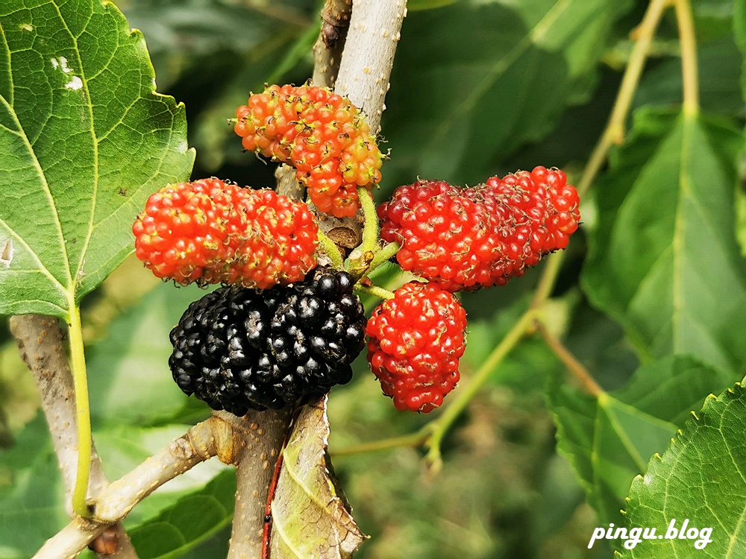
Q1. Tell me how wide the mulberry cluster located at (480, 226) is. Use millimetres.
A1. ~12 mm

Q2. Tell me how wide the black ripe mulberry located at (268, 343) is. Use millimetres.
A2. ~14 mm

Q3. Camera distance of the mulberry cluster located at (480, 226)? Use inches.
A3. ~5.3 in

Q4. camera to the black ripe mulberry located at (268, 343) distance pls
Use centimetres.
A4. ~13.3 cm

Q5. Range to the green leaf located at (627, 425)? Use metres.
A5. ~0.188 m

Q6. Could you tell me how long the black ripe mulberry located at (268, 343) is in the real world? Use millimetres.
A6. ~24 mm

